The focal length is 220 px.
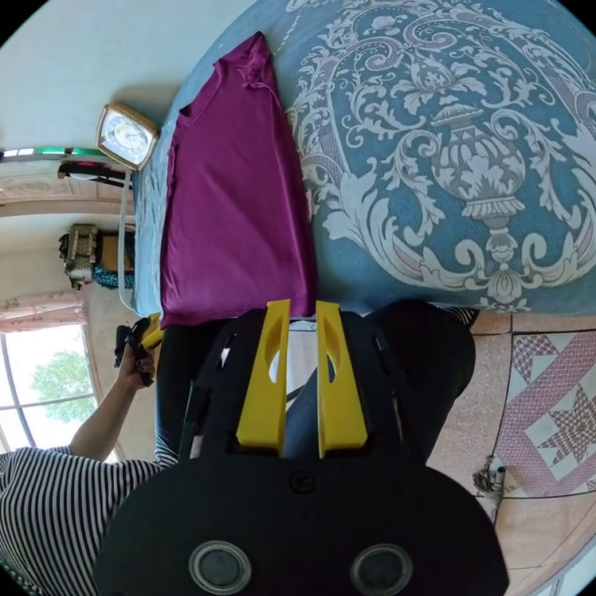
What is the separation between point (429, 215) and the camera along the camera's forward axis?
0.690 ft

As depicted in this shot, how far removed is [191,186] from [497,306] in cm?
90.1

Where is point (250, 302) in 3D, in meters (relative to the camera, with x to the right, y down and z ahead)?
(-0.095, 0.008, 0.444)

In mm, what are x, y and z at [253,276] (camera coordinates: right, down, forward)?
(-86, -42, 431)

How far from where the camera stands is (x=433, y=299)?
24.6 cm

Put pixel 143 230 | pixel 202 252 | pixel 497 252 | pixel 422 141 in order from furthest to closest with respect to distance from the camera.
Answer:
1. pixel 143 230
2. pixel 202 252
3. pixel 422 141
4. pixel 497 252

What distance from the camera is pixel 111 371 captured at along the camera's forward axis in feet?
11.570

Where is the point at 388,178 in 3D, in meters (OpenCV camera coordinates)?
(0.111, -0.150, 0.244)

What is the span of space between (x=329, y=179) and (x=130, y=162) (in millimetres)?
2134

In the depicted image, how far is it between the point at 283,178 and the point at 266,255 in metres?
0.141

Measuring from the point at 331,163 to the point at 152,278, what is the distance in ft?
3.941

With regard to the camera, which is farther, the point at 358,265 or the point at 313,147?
the point at 313,147

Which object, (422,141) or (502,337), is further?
(502,337)

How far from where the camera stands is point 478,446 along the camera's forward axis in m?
0.696

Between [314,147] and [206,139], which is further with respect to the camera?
[206,139]

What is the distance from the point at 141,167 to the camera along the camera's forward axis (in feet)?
4.766

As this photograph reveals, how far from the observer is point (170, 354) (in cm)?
70.5

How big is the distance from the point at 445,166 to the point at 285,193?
0.787 feet

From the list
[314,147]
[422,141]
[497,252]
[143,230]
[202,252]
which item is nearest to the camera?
[497,252]

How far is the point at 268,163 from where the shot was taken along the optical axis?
0.408 meters

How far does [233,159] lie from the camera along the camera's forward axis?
1.660 feet

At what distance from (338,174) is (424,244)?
0.166m

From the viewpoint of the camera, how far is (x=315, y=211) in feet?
1.073
